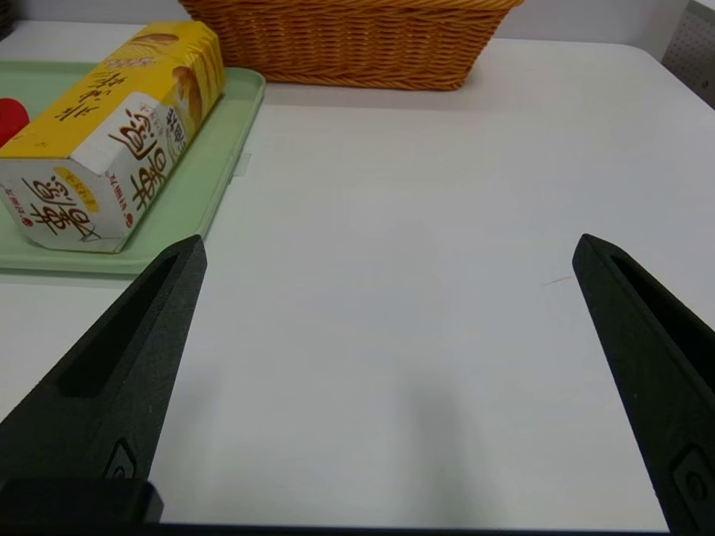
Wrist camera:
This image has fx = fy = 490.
Where along the depth axis is the yellow carton, counting from the camera? (in cm)
23.1 cm
Checking: how far is the yellow carton at x=79, y=172 from the orange basket at x=363, y=43? (in cm)
26.9 cm
What's the z-distance of the orange basket from the camera? (in cm)
40.7 cm
For a 3 cm opening, is the yellow carton narrow enough? True or false?
false
